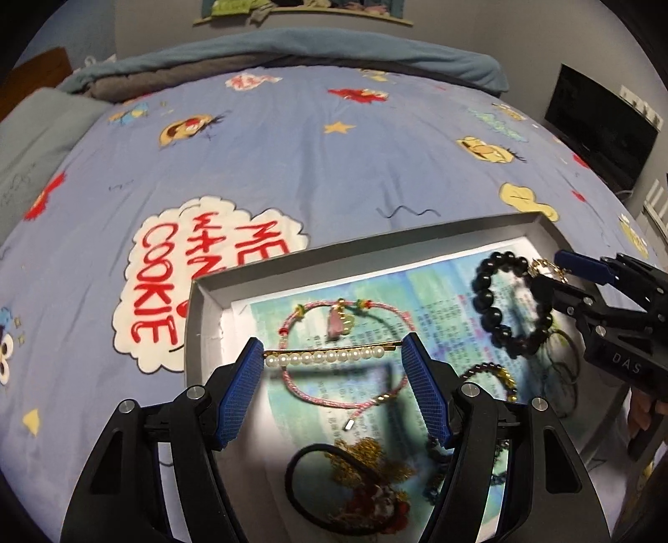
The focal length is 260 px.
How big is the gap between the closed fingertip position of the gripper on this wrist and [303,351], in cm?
1.7

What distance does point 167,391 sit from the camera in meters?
0.117

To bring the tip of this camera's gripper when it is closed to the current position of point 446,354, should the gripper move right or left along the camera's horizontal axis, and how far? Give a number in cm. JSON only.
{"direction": "right", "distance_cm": 7.0}

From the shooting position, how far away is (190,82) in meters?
0.516

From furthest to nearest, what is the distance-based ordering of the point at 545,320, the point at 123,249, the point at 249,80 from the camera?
the point at 249,80 > the point at 123,249 > the point at 545,320

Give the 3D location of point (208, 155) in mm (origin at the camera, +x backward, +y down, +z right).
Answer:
(-265, -149, -155)

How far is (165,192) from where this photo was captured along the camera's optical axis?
0.717 feet

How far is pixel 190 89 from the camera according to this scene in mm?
468

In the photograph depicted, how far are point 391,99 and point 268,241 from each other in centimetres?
46.1

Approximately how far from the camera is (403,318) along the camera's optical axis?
15.6 cm

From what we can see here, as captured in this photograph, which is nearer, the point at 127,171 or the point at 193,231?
the point at 193,231

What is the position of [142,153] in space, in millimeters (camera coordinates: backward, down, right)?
(-277, -186, -290)

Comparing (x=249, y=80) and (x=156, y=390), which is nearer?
(x=156, y=390)

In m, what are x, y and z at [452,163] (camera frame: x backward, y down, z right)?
(-0.284, -0.144, 0.153)

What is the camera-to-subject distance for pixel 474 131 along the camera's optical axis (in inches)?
14.93

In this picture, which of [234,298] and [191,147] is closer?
[234,298]

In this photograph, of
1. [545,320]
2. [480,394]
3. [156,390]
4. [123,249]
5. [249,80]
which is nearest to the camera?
[480,394]

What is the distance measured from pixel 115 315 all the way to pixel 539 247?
37.0 cm

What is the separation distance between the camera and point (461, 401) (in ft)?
0.227

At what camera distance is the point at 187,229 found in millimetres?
186

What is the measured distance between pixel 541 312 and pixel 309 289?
7.18 inches

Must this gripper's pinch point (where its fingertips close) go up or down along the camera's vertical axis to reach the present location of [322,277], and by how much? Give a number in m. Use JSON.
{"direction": "up", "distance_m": 0.034}

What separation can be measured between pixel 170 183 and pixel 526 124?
0.913 m

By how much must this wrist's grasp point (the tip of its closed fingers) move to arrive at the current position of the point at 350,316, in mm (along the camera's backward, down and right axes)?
(-24, -10, 10)

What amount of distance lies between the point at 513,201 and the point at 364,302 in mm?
243

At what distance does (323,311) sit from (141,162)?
335 millimetres

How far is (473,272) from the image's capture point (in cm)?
17.7
